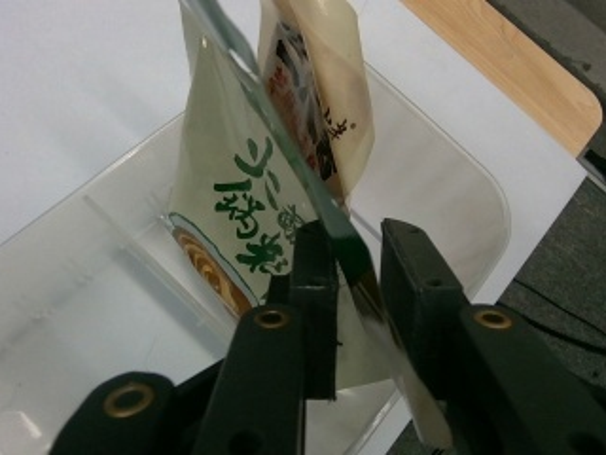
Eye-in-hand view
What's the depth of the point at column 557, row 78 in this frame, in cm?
33.5 centimetres
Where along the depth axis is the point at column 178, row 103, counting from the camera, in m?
0.254 metres
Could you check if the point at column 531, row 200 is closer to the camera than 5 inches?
nope
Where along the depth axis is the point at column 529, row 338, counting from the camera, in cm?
6.4 centimetres
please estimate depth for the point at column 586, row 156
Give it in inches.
41.5 inches
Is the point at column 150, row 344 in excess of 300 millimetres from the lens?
nope
